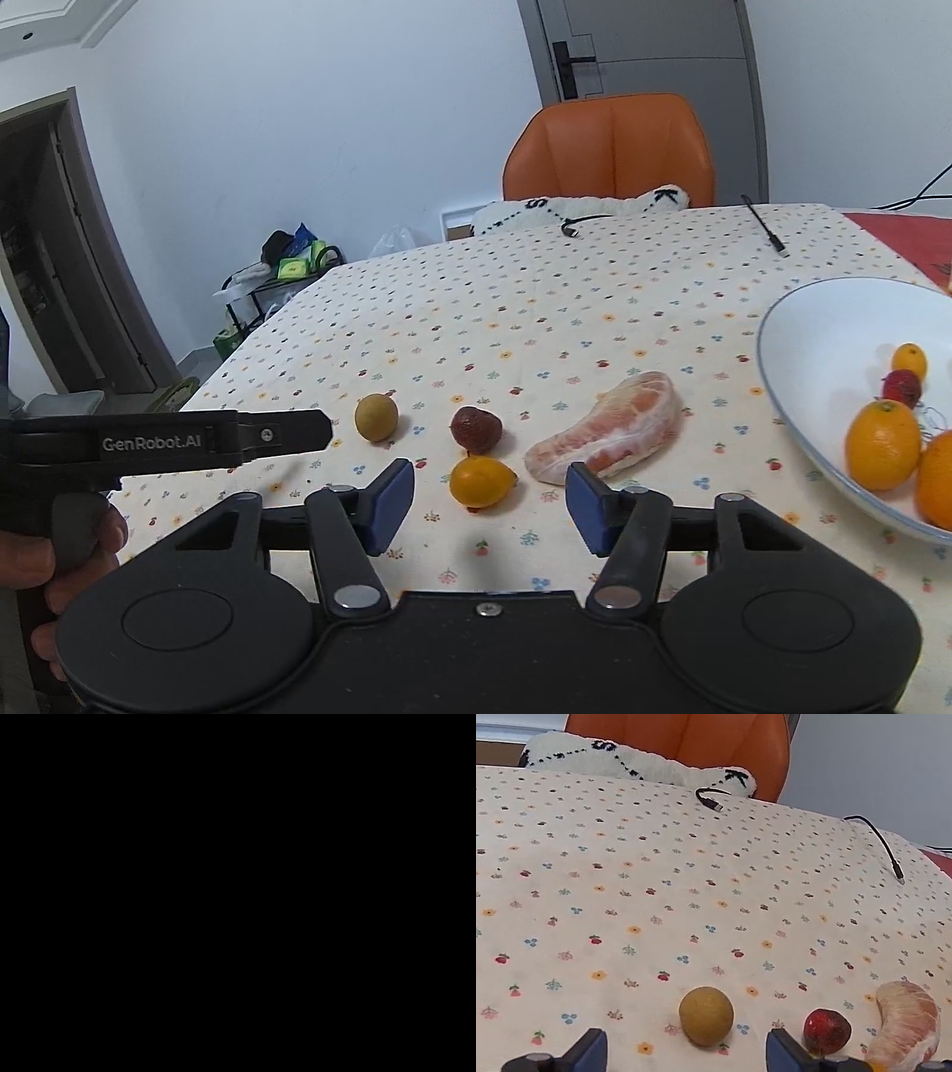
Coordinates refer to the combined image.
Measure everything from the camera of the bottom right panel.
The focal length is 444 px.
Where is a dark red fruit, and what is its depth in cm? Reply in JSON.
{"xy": [826, 1030], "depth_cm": 21.4}
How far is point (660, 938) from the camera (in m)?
0.270
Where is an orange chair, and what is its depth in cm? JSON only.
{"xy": [683, 720], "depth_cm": 90.3}
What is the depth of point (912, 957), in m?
0.345
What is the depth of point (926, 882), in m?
0.525
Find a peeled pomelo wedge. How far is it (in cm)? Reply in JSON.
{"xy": [905, 1030], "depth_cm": 23.6}
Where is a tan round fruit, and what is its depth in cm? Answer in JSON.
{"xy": [706, 1016], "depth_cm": 20.0}
